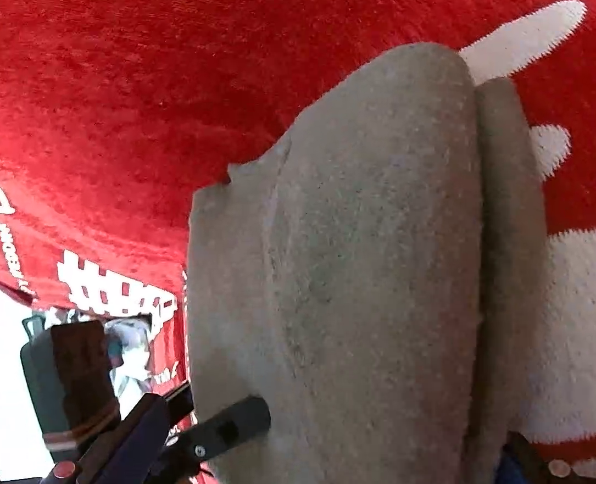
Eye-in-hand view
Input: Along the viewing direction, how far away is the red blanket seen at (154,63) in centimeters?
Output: Maybe 17.5cm.
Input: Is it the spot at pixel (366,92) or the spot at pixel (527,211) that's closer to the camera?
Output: The spot at pixel (527,211), it seems.
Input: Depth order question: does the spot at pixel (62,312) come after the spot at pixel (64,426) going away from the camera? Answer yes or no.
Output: yes
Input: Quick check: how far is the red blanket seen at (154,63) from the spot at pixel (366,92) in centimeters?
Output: They're about 14.4cm apart.
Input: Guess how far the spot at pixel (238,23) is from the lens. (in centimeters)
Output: Roughly 15.7cm from the viewpoint.
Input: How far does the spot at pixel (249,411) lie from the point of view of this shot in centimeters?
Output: I'd say 13.7cm.
